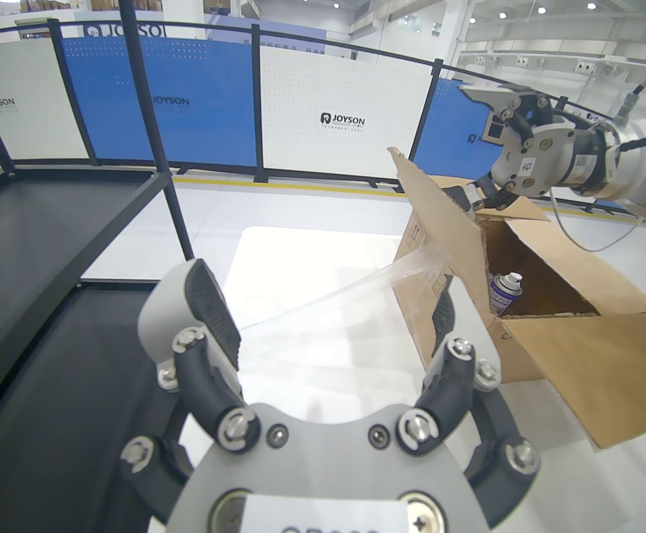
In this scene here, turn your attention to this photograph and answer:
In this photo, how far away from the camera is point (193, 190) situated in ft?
6.827

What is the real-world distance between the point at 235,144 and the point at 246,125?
0.192 m

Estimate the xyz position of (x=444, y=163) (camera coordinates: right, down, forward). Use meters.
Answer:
(1.251, -1.119, 2.571)

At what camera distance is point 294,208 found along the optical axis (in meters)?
2.067

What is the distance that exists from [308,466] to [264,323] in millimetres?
355

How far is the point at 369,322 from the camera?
0.419m

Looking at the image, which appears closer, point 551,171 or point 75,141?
point 551,171

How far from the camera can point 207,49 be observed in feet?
5.649

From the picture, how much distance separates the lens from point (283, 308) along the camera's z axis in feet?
1.373

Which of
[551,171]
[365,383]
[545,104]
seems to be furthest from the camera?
[365,383]

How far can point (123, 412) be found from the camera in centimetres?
46.4

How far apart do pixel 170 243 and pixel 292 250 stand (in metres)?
1.356

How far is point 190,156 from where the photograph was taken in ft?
7.208

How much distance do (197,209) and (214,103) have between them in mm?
933

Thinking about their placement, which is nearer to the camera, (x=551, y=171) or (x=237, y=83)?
(x=551, y=171)

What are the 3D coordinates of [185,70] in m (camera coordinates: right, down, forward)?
(-1.132, -1.544, 1.789)

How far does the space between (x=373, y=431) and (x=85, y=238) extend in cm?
45.4

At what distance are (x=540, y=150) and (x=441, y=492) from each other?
28.2cm

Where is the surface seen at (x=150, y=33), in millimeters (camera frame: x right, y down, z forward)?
(-1349, -1760, 1635)

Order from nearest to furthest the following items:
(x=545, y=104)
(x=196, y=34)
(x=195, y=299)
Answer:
(x=195, y=299) → (x=545, y=104) → (x=196, y=34)

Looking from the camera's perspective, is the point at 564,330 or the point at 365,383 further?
the point at 365,383

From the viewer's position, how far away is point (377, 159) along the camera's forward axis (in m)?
2.452

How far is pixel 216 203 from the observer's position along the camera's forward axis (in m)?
1.959
